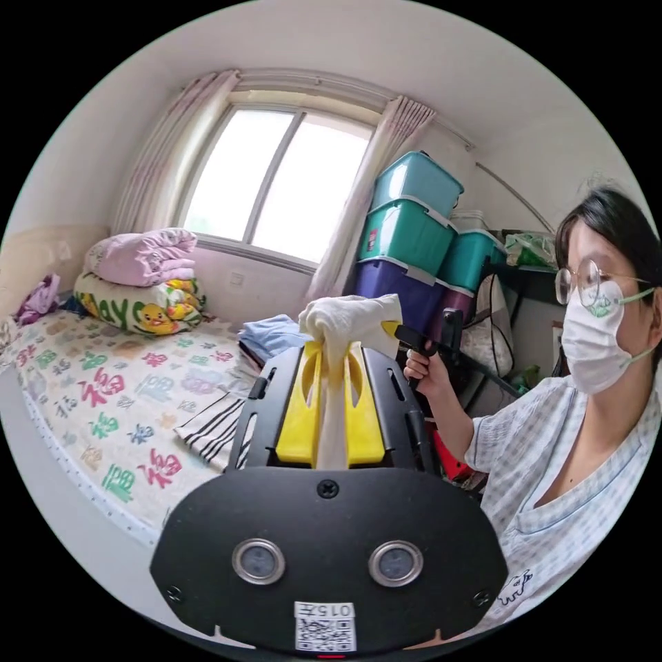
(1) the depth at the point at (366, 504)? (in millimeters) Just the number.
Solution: 41
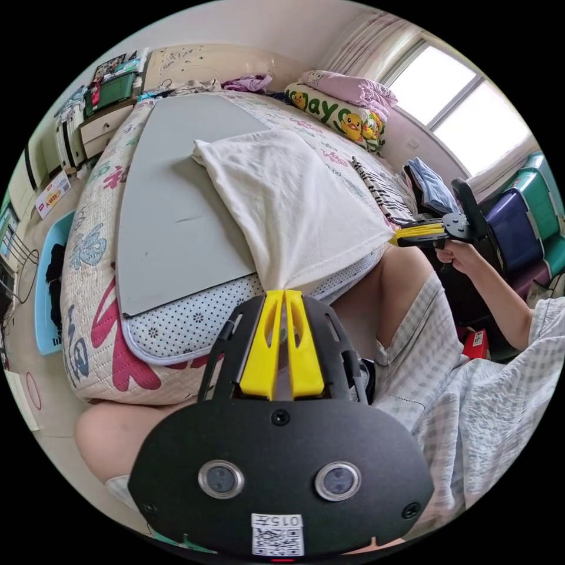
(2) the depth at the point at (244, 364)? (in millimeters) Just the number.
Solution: 70
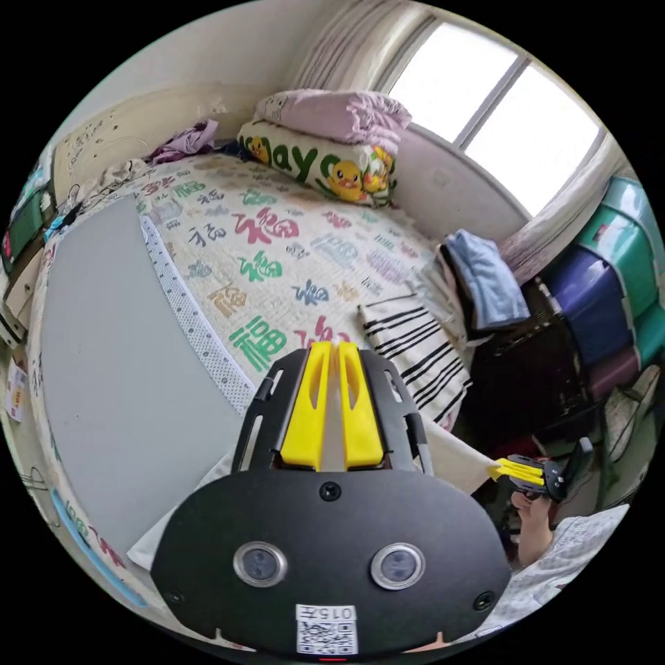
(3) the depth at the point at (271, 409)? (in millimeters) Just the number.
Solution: 76
